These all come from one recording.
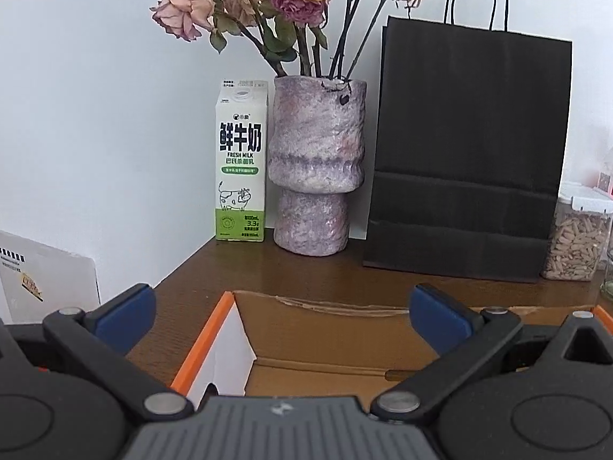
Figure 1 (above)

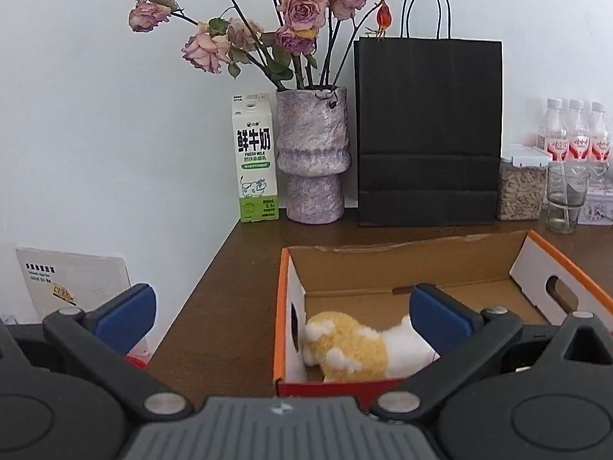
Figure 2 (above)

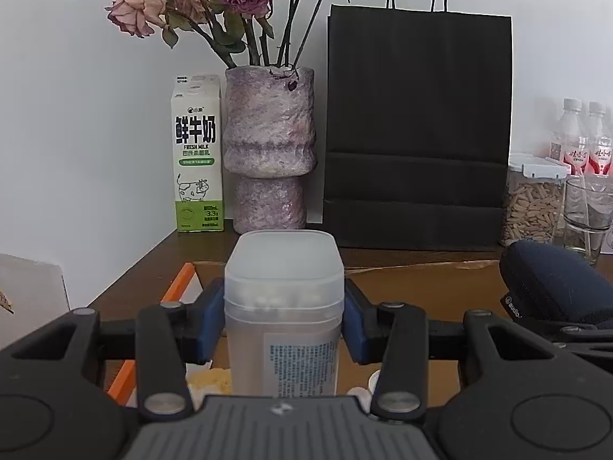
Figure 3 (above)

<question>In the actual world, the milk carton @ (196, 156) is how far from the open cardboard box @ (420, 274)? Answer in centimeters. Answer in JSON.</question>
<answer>{"result_cm": 37.5}</answer>
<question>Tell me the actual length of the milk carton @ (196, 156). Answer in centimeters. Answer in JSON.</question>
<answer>{"result_cm": 23.8}</answer>
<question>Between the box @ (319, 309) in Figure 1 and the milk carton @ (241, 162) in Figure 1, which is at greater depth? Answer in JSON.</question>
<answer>{"result": "milk carton"}</answer>
